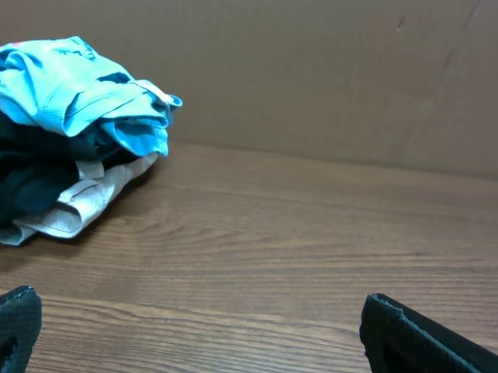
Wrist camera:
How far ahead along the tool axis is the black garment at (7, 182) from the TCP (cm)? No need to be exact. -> 19 centimeters in the pointing direction.
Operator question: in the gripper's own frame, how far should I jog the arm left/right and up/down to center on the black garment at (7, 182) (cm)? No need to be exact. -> Move 17 centimeters left and 5 centimeters down.
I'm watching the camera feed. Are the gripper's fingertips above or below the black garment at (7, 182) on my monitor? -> In the picture, the gripper's fingertips are below the black garment at (7, 182).
